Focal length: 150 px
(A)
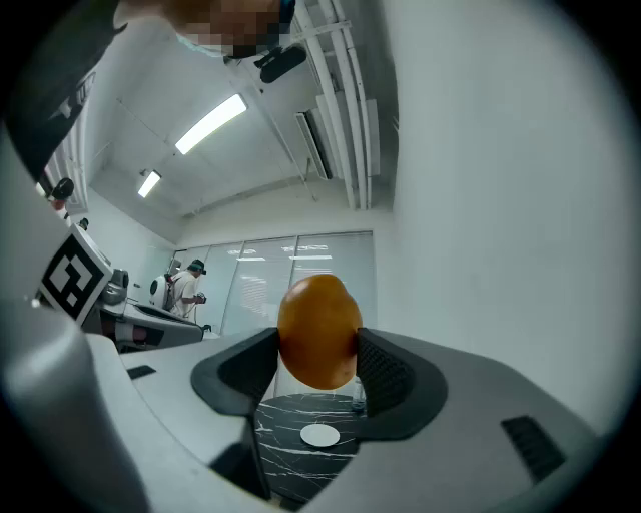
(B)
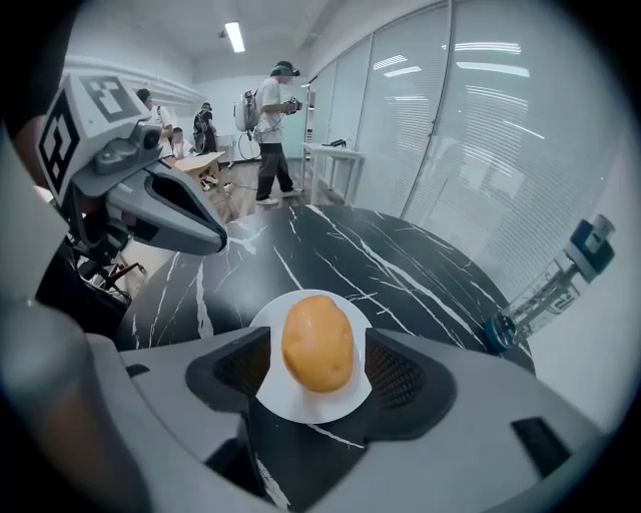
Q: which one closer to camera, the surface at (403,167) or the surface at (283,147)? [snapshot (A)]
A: the surface at (403,167)
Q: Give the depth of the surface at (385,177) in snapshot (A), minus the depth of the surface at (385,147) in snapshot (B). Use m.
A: 0.83m
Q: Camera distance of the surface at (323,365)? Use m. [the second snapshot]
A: around 0.10m
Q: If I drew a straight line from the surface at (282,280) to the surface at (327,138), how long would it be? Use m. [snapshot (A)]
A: around 1.81m
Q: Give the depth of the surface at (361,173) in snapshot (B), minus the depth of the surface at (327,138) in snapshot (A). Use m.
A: 0.37m
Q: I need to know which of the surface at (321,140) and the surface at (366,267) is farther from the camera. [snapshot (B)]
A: the surface at (321,140)
